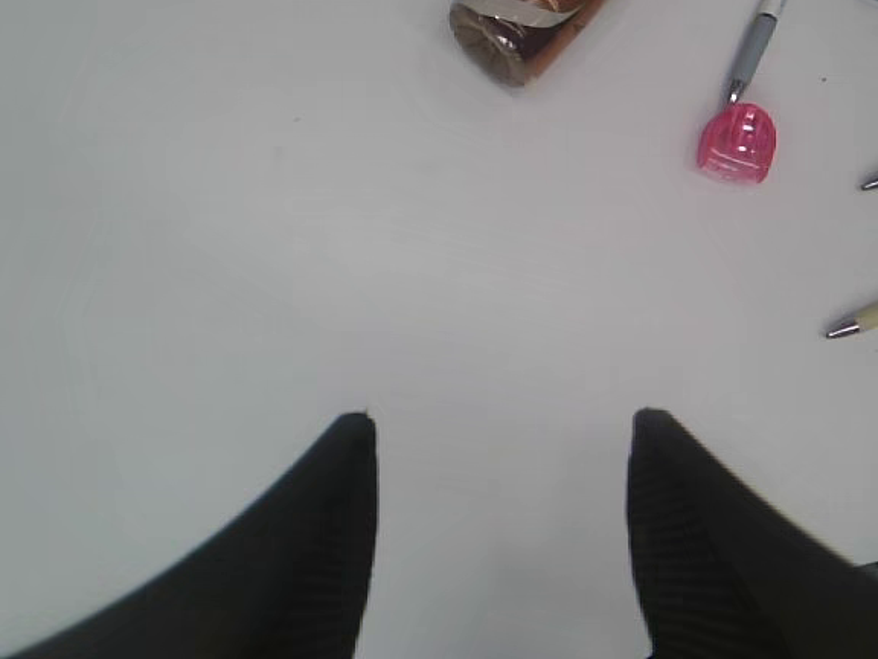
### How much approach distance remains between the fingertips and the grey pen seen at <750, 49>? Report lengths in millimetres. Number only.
326

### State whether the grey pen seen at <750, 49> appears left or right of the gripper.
right

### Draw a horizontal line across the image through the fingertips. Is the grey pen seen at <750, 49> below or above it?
above

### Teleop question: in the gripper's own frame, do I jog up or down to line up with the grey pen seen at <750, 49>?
up

